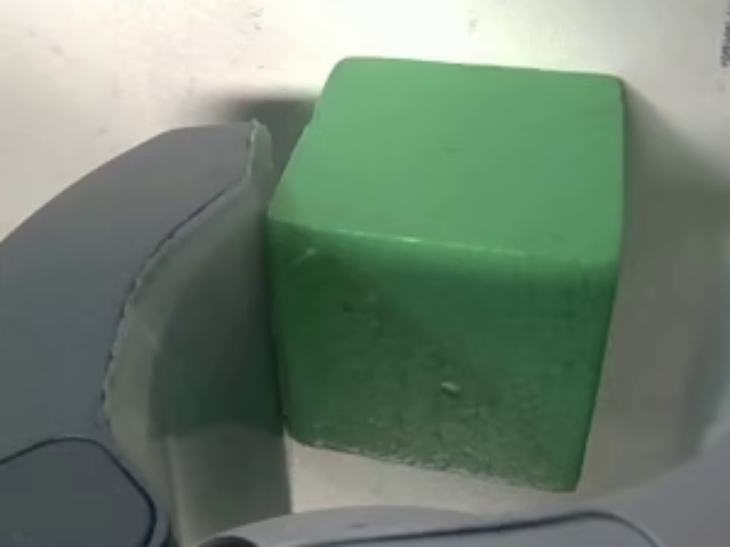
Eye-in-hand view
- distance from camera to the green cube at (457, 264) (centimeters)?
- Its depth is about 10.4 centimeters.
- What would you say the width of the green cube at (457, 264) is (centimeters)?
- Probably around 3.8 centimeters.
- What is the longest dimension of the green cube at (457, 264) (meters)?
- around 0.054 meters
